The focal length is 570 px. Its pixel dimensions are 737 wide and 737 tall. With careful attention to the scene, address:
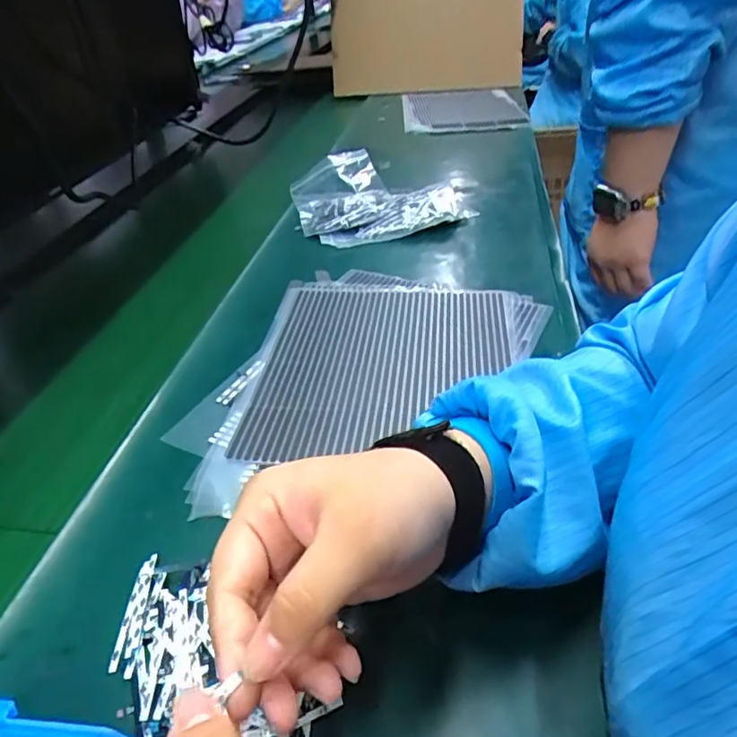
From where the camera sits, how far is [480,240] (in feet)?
2.345

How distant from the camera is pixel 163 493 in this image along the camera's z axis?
396 millimetres

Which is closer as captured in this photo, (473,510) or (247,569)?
(247,569)

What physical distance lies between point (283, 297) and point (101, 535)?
1.069 ft

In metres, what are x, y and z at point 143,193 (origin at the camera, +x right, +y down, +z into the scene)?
(-0.378, -0.295, 0.951)

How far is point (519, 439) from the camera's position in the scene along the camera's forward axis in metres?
0.262

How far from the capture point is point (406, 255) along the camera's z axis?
2.319 feet

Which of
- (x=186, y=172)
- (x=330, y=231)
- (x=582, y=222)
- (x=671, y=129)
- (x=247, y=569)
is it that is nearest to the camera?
(x=247, y=569)

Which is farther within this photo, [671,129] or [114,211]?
[114,211]

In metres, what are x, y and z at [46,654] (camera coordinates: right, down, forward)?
(-0.175, 0.155, 0.308)

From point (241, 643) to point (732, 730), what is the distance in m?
0.162

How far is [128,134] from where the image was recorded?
3.398ft

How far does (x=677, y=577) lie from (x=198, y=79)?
229.5 cm

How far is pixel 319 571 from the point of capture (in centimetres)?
20.0

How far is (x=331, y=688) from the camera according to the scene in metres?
0.215

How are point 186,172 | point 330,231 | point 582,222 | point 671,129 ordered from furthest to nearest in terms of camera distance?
point 186,172, point 582,222, point 330,231, point 671,129

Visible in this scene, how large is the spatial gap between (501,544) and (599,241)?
0.548 metres

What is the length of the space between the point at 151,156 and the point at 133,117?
0.224 meters

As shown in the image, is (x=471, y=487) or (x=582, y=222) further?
(x=582, y=222)

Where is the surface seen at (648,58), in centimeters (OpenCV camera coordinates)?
(27.4, -30.3, 55.2)

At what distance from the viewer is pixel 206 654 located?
0.292 meters

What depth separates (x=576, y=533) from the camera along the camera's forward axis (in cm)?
28.2

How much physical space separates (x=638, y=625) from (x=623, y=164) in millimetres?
543
